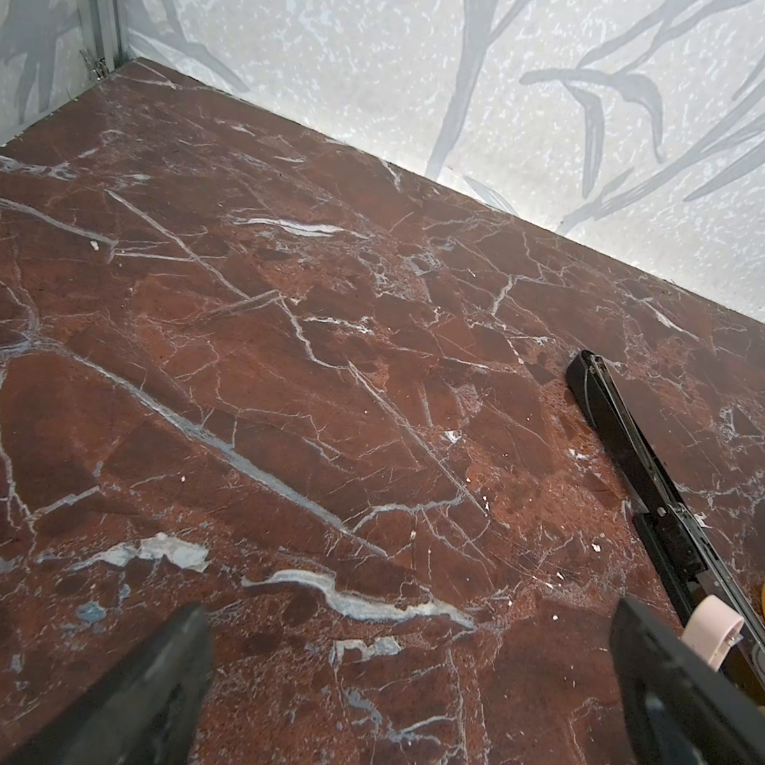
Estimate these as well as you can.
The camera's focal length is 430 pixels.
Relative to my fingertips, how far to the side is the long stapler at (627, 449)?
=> right: 0.179 metres
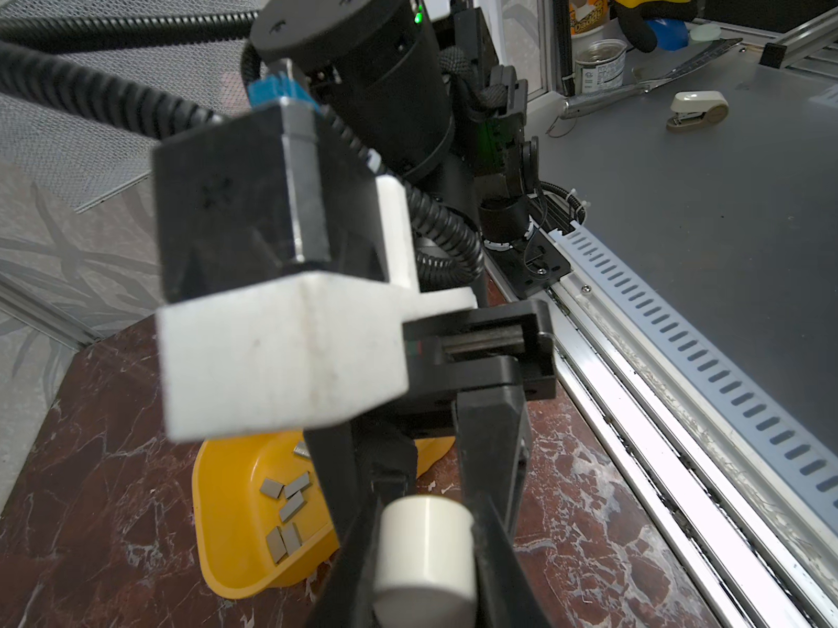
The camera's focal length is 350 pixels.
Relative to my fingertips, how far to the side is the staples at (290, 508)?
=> left: 0.132 metres
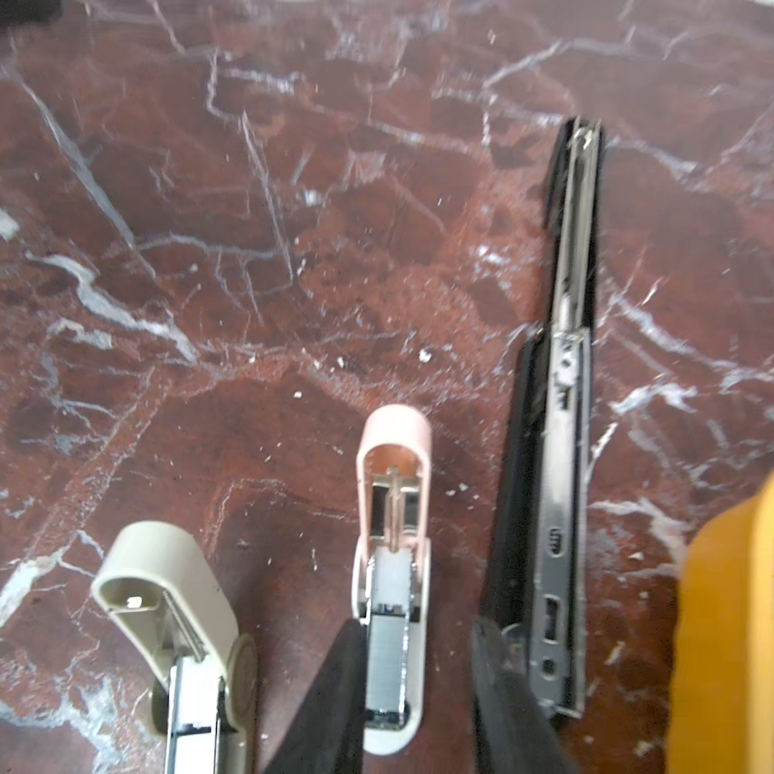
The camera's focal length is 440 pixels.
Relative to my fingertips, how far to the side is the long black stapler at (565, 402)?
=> right: 0.065 metres
